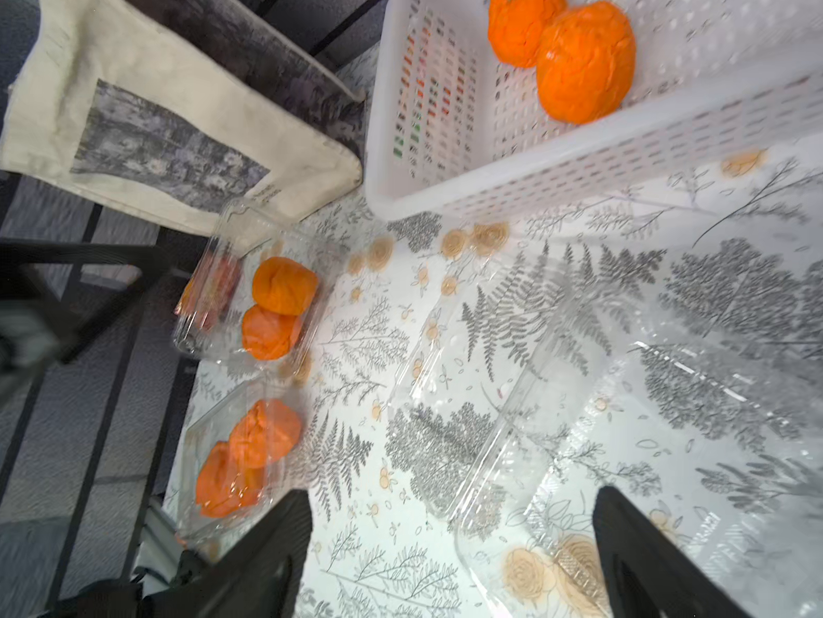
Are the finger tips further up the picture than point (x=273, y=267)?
No
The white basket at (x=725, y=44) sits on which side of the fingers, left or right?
Right
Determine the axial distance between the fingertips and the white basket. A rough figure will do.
Around 0.22m
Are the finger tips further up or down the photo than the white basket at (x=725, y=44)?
Down
